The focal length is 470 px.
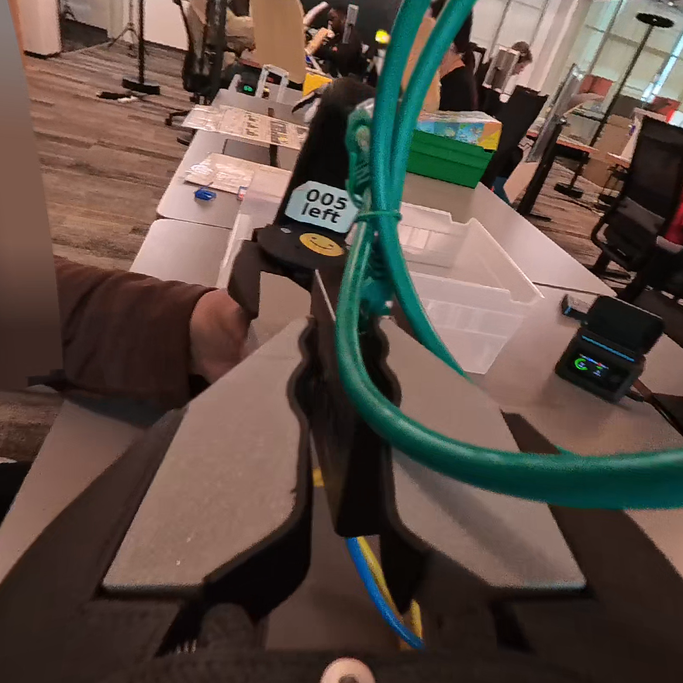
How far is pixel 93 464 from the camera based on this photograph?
294mm

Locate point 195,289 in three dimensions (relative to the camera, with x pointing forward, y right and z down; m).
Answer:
(0.338, -0.105, -0.036)

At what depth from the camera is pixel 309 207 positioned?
0.28m

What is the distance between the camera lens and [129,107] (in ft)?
14.20

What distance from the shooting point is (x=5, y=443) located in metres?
1.16

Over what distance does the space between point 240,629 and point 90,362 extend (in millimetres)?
319

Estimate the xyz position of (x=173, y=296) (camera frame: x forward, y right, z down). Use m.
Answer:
(0.334, -0.119, -0.031)

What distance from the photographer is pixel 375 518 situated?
0.14 meters

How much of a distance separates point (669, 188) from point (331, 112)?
2.60 meters

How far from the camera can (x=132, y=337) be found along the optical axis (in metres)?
0.33

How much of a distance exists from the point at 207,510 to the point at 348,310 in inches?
2.70

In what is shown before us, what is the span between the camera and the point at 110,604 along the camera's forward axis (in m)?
0.06

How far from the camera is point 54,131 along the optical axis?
3309mm

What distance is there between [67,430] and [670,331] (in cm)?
180.8

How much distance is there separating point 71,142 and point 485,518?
384.1cm

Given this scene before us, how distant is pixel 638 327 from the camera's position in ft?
1.69

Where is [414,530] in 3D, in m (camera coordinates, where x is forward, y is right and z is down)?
(0.070, 0.011, 0.029)
